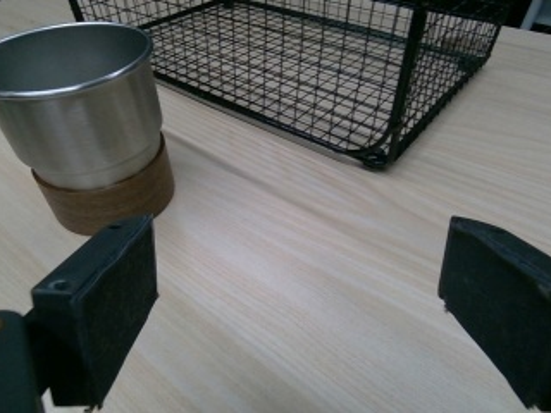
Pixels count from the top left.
Is point (21,61) farther from the camera than point (407,377)? Yes.
Is it more than 40 cm from the camera to point (104,210)? No.
How far off is point (507,36) from whoever took this picture, in cm? 40.0
How much extra depth does point (338,308) have over point (503,279), in cm? 9.3
How far back from the lens is point (324,95), in cm? 30.1
